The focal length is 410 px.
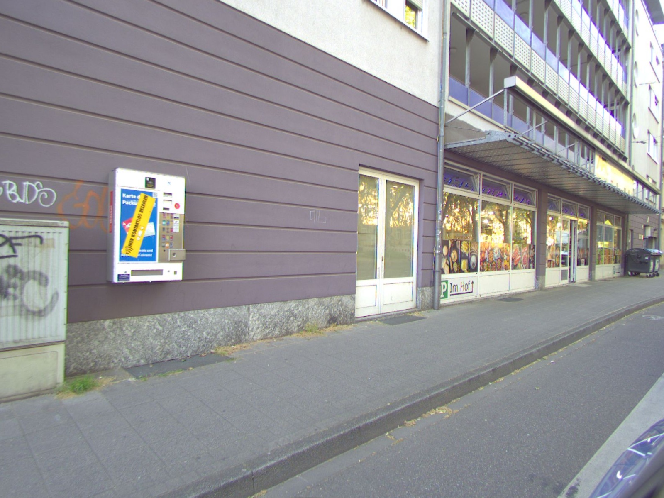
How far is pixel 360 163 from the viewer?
6.74m

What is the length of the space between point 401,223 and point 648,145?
25.7m

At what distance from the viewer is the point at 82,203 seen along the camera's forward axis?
12.1ft

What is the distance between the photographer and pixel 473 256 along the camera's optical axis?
9.79 meters

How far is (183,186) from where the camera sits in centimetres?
440

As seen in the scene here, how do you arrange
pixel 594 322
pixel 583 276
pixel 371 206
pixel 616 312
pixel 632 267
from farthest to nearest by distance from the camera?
pixel 632 267 > pixel 583 276 > pixel 616 312 > pixel 594 322 > pixel 371 206

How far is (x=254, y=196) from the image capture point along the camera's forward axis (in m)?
5.10

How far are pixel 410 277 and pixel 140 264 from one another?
17.3 ft

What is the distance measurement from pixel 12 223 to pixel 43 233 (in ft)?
0.70

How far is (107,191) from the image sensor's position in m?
3.87

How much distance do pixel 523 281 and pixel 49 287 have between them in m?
11.7

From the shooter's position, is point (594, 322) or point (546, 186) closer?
point (594, 322)

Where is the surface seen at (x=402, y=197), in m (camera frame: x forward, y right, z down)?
(7.74, 1.30, -0.92)

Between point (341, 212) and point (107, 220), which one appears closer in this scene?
point (107, 220)

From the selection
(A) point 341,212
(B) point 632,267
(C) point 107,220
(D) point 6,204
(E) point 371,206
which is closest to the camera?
(D) point 6,204

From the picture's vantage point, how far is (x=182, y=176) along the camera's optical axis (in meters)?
4.41

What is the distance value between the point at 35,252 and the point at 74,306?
694 mm

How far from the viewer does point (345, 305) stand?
6400 mm

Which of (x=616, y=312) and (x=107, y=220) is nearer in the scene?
(x=107, y=220)

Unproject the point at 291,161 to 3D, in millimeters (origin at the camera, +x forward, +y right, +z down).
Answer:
(5518, -550, -1136)

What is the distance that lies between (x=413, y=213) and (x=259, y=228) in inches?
148

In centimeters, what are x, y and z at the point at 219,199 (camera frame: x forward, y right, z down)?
(474, -131, -56)

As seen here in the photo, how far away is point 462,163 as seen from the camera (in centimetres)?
927
